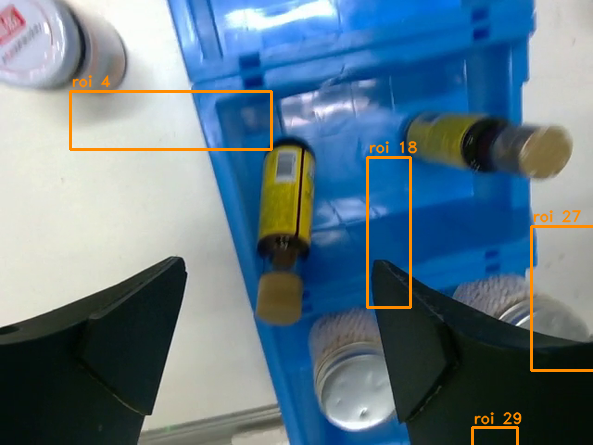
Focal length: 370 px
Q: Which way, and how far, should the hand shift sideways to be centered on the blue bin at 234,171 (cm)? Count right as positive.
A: -3.0
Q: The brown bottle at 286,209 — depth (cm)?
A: 25.3
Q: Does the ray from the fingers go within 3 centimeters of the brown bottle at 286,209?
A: No.
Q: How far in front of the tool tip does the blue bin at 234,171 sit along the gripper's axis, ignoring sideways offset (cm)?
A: 9.3
